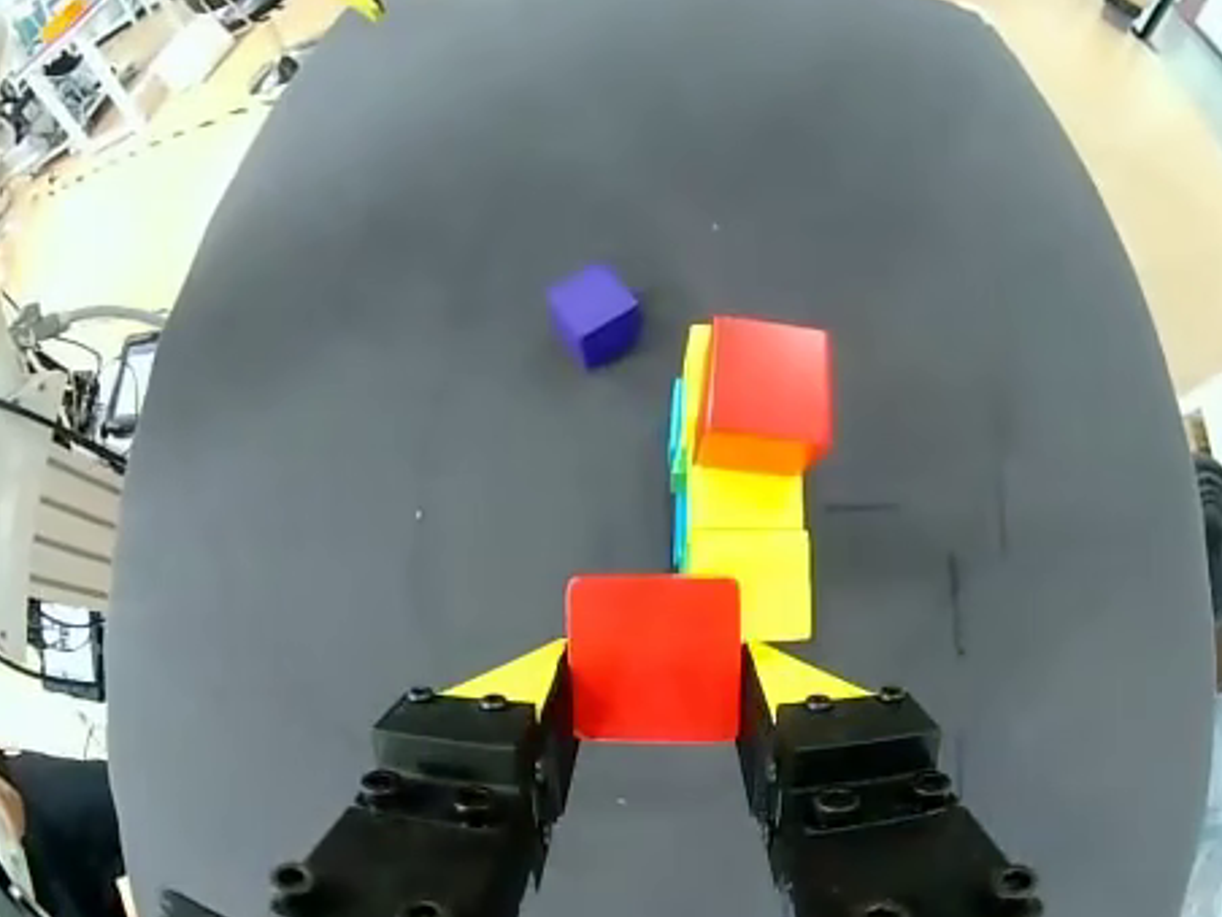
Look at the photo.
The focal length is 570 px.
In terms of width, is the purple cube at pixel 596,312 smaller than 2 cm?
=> nope
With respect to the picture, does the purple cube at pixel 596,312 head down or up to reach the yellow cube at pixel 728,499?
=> down
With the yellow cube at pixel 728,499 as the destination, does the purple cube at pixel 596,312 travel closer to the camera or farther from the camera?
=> closer
